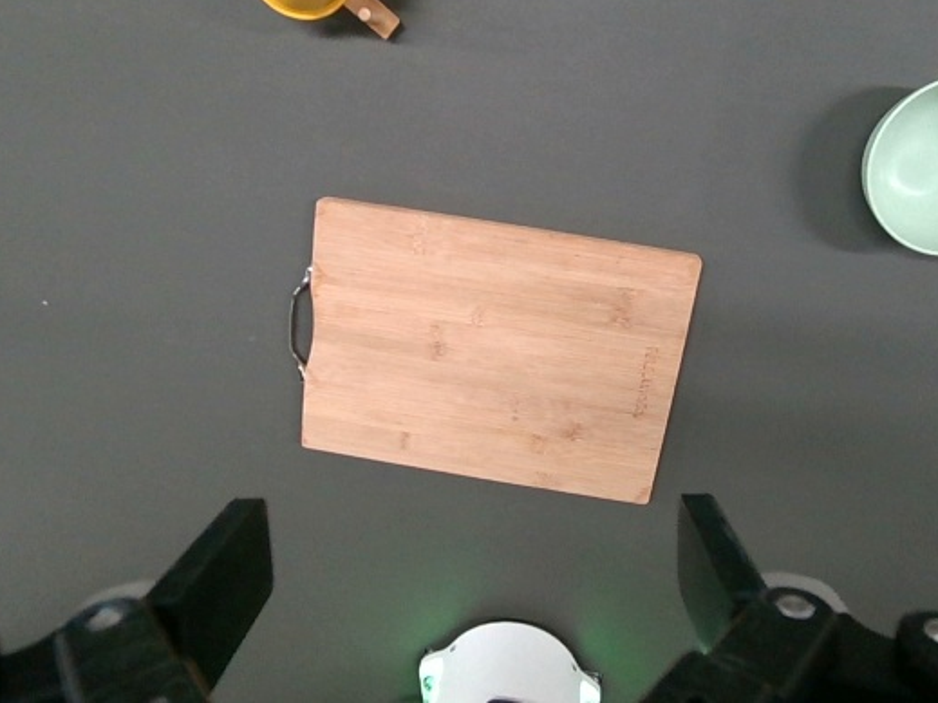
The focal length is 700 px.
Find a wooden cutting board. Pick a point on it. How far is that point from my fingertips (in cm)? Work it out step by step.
Where the fingertips would meet: at (476, 541), depth ≈ 16.4 cm
Wooden cutting board: at (485, 349), depth ≈ 62.0 cm
Forward = object depth - fingertip depth = 62.0 - 16.4 = 45.6 cm
Right of the fingertips ≈ -2.1 cm
Down from the fingertips ≈ 0.2 cm
Total distance = sqrt(forward^2 + right^2 + down^2) = sqrt(45.6^2 + (-2.1)^2 + 0.2^2) = 45.6 cm
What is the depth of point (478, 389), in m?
0.631
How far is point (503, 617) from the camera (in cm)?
69.9
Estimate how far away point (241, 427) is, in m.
0.666
